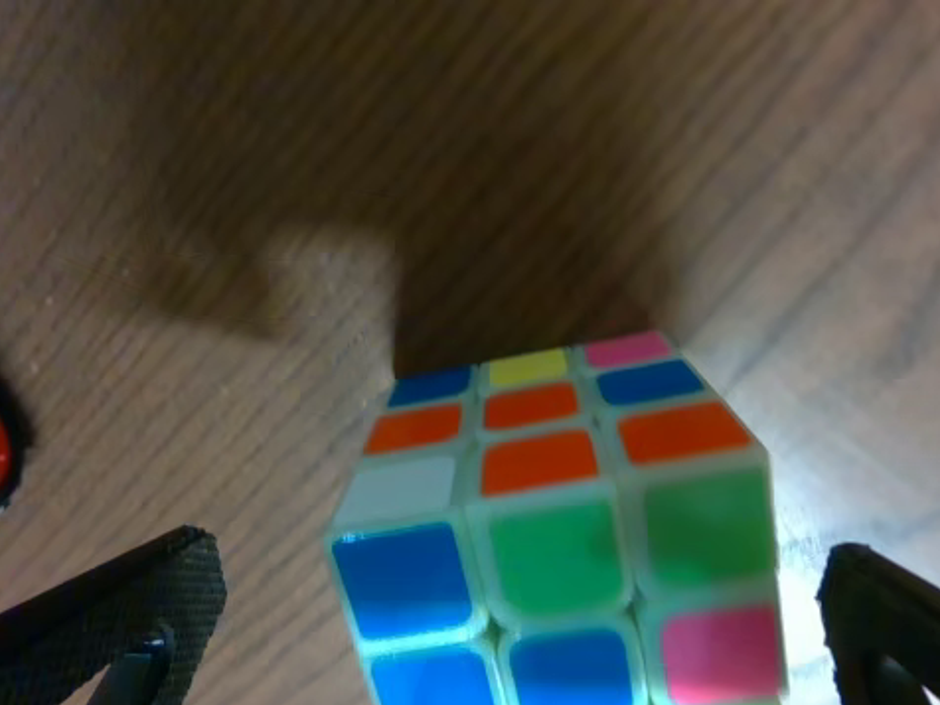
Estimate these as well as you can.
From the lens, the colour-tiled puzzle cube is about 7.9 centimetres away.
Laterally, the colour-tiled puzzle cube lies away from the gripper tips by 0.4 centimetres to the right.
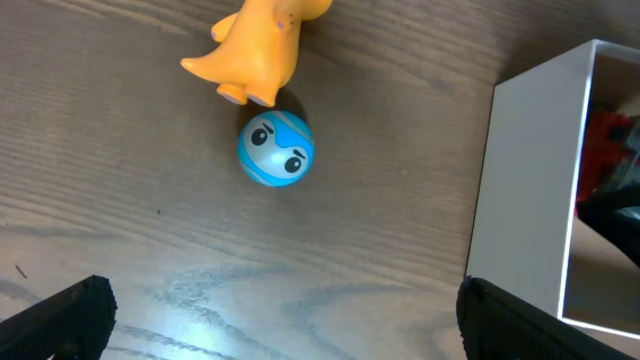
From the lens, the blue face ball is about 25.7 centimetres away.
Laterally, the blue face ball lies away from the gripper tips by 0.4 centimetres to the left.
